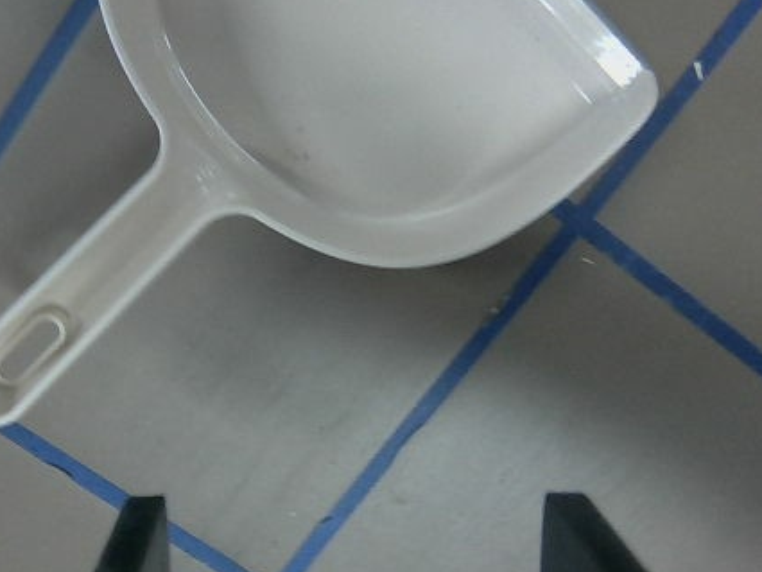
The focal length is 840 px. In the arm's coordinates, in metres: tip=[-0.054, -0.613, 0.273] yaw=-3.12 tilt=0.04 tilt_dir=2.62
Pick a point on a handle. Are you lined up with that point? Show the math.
Handle: at (115, 259)
Where the gripper would land: (314, 285)
Gap right in the image ≈ -0.084 m
Gap up in the image ≈ 0.021 m
Image right, in the arm's axes = (cos(yaw), sin(yaw)) = (cos(-3.12), sin(-3.12)) = (-1.000, -0.022)
Image up, in the arm's axes = (-sin(yaw), cos(yaw)) = (0.022, -1.000)
Move = gap right × image right + gap up × image up = -0.084 × (-1.000, -0.022) + 0.021 × (0.022, -1.000) = (0.084, -0.019) m
New position = tip + move = (-0.054, -0.613) + (0.084, -0.019) = (0.030, -0.632) m
Distance to move = √(0.084² + (-0.019)²) = 0.086 m
Lined up (within 0.02 m)? 0.086 ≥ 0.02, so no
